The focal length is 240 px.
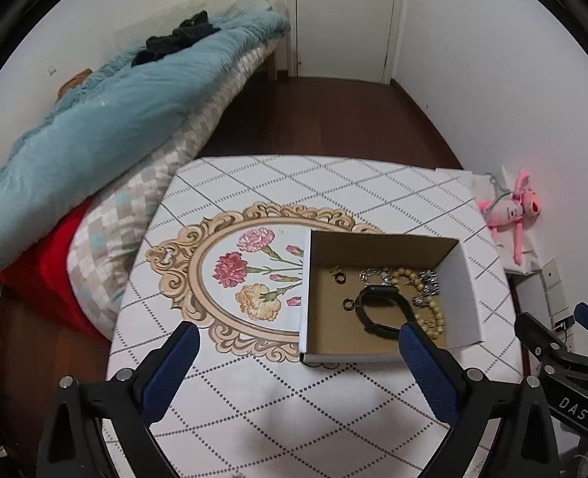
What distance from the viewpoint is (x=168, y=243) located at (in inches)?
12.32

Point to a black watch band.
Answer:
(375, 307)

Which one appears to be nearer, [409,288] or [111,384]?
[111,384]

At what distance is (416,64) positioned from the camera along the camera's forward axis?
1274 millimetres

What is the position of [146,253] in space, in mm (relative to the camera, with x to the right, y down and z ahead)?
(-213, 19, 303)

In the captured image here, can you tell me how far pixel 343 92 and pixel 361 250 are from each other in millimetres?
1822

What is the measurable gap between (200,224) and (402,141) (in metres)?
1.308

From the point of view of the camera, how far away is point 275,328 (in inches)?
9.79

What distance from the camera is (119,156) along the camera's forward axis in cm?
32.9

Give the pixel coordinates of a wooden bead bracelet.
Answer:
(433, 320)

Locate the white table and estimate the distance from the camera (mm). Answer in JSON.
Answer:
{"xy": [296, 398], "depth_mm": 205}

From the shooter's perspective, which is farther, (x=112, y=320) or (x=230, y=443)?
(x=112, y=320)

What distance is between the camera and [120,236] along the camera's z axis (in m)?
0.323

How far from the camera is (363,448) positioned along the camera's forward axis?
0.168m

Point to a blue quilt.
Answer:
(98, 122)

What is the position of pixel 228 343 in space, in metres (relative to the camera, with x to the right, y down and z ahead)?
(-0.071, 0.113, 0.238)

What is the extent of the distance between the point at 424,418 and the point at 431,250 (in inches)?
7.60

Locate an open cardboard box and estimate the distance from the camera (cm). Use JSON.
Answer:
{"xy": [467, 295], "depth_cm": 19.9}

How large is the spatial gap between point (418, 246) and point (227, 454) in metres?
0.304

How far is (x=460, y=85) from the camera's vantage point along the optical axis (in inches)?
33.44

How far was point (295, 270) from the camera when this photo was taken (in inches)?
11.35

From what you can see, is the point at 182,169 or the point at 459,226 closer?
the point at 459,226
